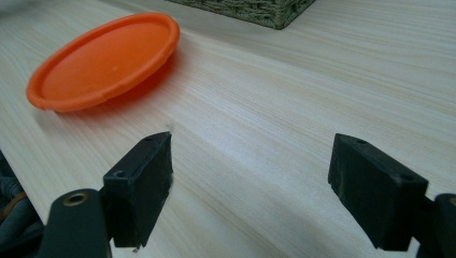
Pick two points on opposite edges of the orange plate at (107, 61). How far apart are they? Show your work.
Actual span ≈ 14.1 cm
Edge pixels: (29, 100), (178, 26)
Span in pixels = √((178 − 29)² + (100 − 26)²) = 166 px
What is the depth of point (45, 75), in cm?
23.1
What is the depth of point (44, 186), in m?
0.166
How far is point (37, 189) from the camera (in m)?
0.165
